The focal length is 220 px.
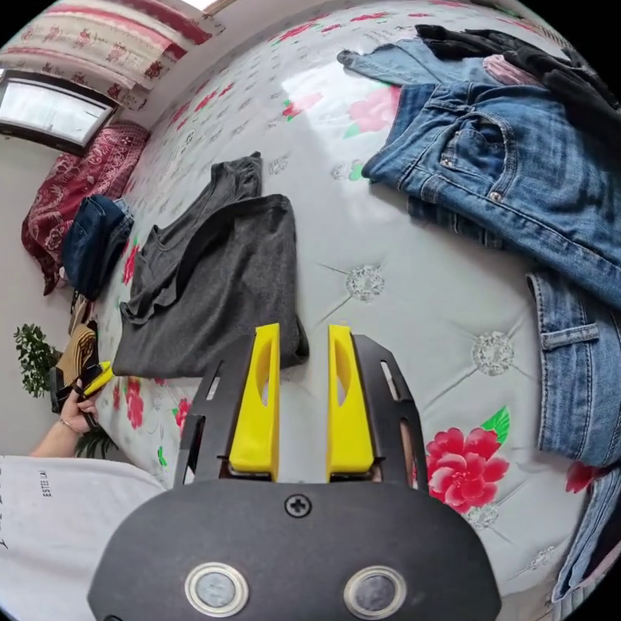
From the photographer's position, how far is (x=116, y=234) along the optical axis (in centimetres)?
61.3

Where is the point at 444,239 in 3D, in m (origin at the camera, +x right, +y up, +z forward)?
(0.115, 0.063, 0.171)

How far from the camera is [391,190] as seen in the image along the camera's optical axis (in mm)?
202

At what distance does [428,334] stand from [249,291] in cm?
19.0

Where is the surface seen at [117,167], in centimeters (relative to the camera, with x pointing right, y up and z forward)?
(-121.9, 99.3, 96.2)

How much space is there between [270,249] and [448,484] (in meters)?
0.285

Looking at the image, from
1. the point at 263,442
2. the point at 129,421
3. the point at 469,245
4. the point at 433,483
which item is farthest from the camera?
the point at 129,421

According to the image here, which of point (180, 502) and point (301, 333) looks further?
point (301, 333)

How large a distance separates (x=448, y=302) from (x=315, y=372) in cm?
12.8

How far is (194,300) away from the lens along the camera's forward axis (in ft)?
0.993

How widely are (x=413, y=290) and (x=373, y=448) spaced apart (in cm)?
14.5

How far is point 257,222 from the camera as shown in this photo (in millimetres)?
269

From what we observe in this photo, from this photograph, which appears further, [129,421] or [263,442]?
[129,421]

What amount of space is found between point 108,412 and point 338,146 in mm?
895

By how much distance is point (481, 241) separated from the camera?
0.145 m

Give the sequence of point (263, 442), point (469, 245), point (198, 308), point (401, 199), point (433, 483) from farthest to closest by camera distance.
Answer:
point (198, 308) → point (401, 199) → point (469, 245) → point (433, 483) → point (263, 442)

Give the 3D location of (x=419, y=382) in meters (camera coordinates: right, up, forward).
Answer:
(0.086, -0.054, 0.159)

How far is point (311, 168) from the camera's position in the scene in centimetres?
25.8

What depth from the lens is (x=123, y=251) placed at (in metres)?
0.640

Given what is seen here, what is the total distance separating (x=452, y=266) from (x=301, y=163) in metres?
0.229

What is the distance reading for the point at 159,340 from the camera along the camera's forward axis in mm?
318

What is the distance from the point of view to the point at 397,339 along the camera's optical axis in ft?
0.571

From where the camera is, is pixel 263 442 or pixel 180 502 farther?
pixel 263 442
